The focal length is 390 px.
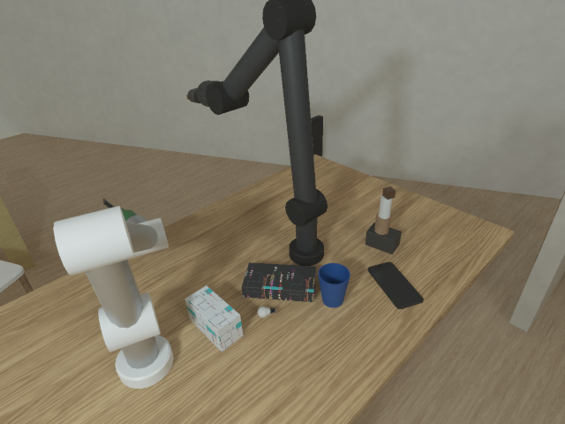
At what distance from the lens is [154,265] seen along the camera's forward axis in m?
1.096

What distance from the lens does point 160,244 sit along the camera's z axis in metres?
1.025

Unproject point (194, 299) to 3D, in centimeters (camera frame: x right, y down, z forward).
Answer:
(-20.1, 19.9, 88.4)

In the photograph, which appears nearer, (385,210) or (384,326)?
(384,326)

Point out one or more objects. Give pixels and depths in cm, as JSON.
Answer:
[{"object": "phone", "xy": [395, 285], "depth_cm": 98.4}, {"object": "block", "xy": [383, 240], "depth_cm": 109.0}, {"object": "cylinder", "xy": [385, 208], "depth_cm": 104.6}]

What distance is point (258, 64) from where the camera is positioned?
869 millimetres

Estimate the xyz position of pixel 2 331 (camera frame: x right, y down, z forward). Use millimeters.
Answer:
(-665, 284, 918)

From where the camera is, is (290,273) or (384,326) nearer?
(384,326)

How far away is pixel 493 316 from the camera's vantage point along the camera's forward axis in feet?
6.445

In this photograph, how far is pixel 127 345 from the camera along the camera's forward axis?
2.428ft

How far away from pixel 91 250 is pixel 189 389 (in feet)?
1.250

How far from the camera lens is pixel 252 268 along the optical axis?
1014 mm

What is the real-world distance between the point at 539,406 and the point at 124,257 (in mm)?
1773

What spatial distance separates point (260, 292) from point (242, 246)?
0.221m

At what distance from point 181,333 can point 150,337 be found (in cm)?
13.4

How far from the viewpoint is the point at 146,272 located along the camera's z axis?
3.519 ft

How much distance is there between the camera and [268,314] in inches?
36.06

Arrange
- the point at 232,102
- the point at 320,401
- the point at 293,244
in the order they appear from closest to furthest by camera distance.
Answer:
the point at 320,401 < the point at 232,102 < the point at 293,244
